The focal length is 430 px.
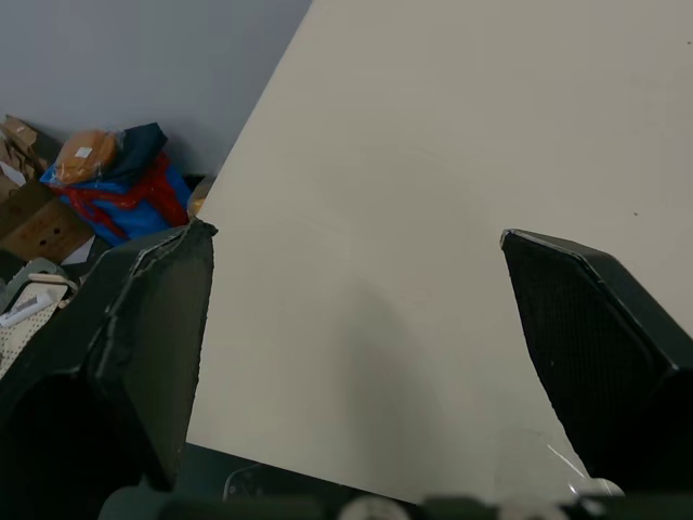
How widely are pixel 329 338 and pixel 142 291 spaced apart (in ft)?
0.35

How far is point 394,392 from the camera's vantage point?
0.474ft

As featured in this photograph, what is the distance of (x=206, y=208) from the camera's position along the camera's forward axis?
0.23 meters

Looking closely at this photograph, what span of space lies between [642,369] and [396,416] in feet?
0.30

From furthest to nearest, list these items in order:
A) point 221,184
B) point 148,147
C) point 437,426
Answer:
1. point 148,147
2. point 221,184
3. point 437,426

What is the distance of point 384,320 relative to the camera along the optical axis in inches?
6.37

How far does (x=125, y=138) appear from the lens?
0.99m

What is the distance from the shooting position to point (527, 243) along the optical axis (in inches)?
3.47

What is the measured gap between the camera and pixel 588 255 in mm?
72

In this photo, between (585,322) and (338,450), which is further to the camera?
(338,450)

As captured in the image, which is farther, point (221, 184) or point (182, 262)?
point (221, 184)

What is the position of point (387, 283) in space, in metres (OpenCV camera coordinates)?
(0.017, 0.010, 0.171)

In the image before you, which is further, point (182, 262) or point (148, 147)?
point (148, 147)

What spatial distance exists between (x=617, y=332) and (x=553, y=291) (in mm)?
17

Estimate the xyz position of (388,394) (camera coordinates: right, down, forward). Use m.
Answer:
(0.015, 0.046, 0.145)

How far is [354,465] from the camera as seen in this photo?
0.14 m

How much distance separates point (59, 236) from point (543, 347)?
1421mm

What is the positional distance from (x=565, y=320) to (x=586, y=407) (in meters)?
0.01

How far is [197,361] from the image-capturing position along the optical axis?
0.277 ft

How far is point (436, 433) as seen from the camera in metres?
0.13

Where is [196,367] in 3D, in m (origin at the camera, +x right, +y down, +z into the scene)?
(-0.030, 0.022, 0.084)

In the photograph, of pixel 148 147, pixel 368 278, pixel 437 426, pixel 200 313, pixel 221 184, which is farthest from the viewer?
pixel 148 147
